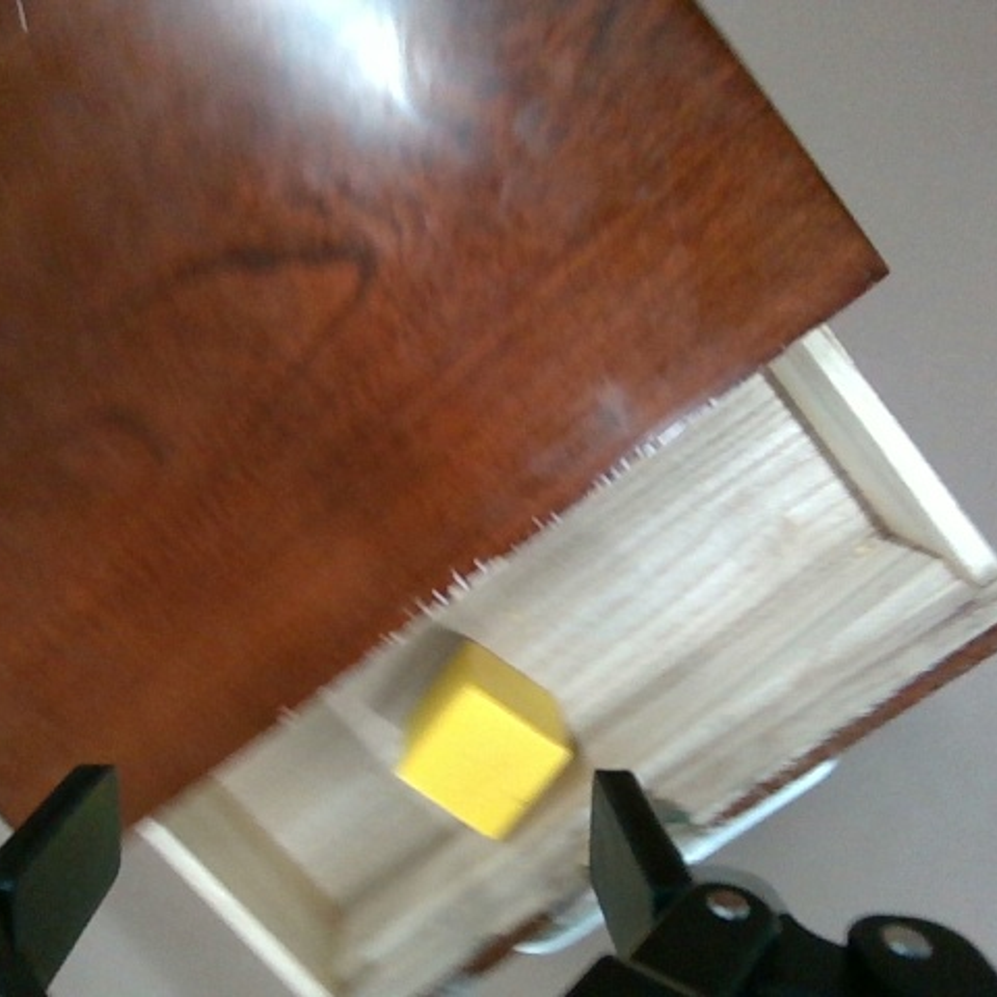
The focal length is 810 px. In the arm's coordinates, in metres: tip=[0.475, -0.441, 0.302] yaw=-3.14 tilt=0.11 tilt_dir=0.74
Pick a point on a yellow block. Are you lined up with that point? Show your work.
Yellow block: pixel (489, 736)
Going straight down, the gripper lands at: (399, 648)
Gap right in the picture ~ 0.030 m
Gap up in the picture ~ -0.048 m
Picture right, in the arm's axes = (cos(yaw), sin(yaw)) = (cos(-3.14), sin(-3.14)) = (-1.000, -0.002)
Picture up, in the arm's axes = (-sin(yaw), cos(yaw)) = (0.002, -1.000)
Move = gap right * picture right + gap up * picture up = 0.030 * (-1.000, -0.002) + (-0.048) * (0.002, -1.000) = (-0.030, 0.048) m
New position = tip + move = (0.475, -0.441) + (-0.030, 0.048) = (0.445, -0.393) m
Length of the move = sqrt((-0.030)**2 + 0.048**2) = 0.057 m
Lined up (within 0.02 m)? 0.057 >= 0.02, so no
